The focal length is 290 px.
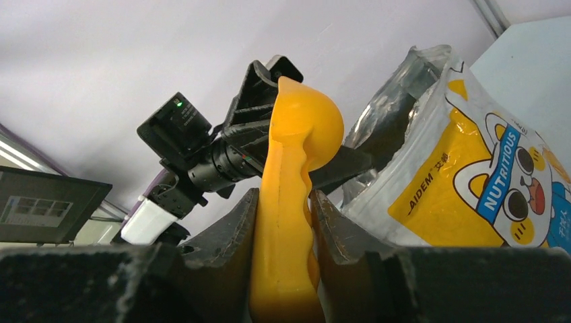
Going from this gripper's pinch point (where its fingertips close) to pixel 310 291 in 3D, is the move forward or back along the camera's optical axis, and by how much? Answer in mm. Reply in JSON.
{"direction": "back", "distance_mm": 57}

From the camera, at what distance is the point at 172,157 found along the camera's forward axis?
0.33 m

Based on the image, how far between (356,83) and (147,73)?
51.9 cm

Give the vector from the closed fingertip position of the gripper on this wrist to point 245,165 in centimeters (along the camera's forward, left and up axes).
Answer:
(14.6, 4.3, 1.4)

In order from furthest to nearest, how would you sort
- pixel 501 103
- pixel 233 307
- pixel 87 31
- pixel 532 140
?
1. pixel 87 31
2. pixel 501 103
3. pixel 532 140
4. pixel 233 307

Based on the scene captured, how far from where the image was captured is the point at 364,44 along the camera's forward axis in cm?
73.3

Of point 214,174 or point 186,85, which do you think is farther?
point 186,85

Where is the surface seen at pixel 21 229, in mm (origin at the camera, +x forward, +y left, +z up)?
(676, 629, -157)

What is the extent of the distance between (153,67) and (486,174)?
69.1 centimetres

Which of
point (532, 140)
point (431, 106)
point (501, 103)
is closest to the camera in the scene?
point (431, 106)

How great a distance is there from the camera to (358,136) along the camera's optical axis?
351mm

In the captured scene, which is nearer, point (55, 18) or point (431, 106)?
point (431, 106)

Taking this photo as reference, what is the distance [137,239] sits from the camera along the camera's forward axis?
45.7 cm

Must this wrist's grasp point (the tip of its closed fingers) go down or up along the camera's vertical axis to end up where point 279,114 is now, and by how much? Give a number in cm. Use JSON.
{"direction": "up", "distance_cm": 4.4}

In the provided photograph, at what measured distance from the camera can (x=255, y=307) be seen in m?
0.09

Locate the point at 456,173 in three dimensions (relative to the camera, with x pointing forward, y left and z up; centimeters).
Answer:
(23.4, -13.7, -0.9)

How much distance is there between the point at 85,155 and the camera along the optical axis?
2.348ft

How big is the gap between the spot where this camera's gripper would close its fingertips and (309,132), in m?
0.04

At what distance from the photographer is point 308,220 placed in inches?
4.57

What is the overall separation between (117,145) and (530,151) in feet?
2.60

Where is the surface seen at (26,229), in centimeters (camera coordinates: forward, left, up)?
(68.6, 62.6, -16.1)

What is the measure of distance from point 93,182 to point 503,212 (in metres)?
0.73

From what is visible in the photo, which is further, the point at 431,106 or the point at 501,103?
the point at 501,103

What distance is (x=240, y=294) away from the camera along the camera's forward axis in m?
0.08

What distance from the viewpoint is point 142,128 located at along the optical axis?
1.030 ft

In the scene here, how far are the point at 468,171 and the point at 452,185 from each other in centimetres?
1.6

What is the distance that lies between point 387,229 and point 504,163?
10.8 cm
